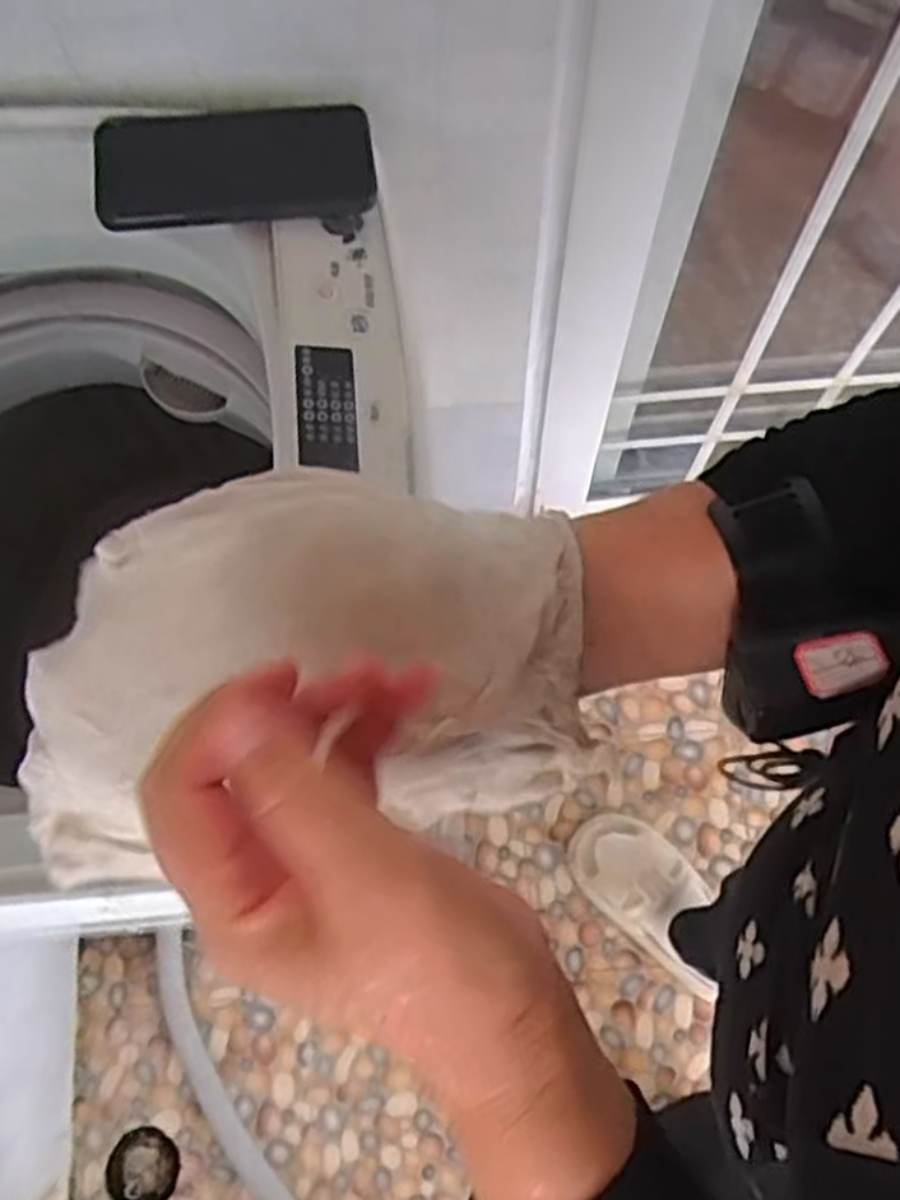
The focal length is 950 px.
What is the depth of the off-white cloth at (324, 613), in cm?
35.6
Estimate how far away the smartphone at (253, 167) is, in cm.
60.3
